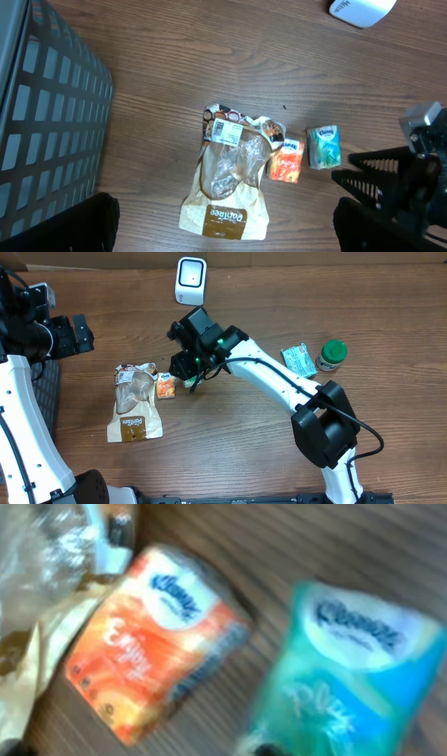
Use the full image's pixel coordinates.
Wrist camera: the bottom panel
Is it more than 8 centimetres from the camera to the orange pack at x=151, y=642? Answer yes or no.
yes
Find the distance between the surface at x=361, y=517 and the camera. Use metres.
0.187
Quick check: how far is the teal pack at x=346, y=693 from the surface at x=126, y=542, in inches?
4.0
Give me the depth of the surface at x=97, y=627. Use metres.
0.193
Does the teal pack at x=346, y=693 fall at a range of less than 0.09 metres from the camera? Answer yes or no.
no
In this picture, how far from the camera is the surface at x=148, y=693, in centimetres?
18.4
